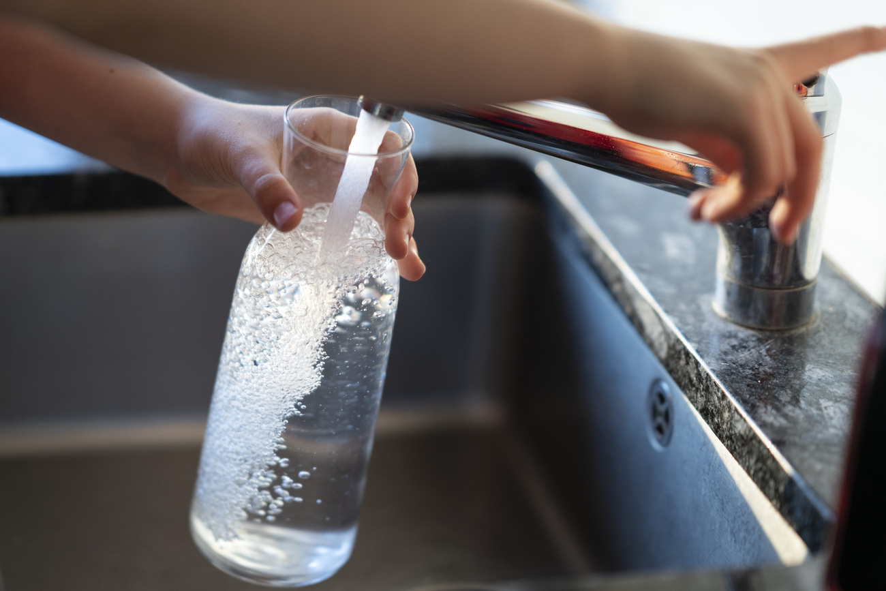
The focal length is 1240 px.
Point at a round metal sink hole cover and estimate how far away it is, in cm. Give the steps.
Pixel: (660, 414)
Edge pixels: (659, 378), (660, 448)
Size in pixels = sqrt((660 - 659)**2 + (448 - 378)**2) = 70 px
True size ~ 3.4 cm
Distance from the camera = focal length * true size / size in pixels = 1240 * 3.4 / 70 = 60.2 cm
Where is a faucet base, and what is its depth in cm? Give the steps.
Pixel: (764, 305)
Edge pixels: (714, 299), (812, 310)
Size in pixels = sqrt((812 - 714)**2 + (310 - 299)**2) = 99 px
True size ~ 4.6 cm
Distance from the camera = focal length * true size / size in pixels = 1240 * 4.6 / 99 = 57.6 cm
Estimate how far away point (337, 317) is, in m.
0.535
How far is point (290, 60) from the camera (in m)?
0.386
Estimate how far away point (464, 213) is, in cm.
74.3
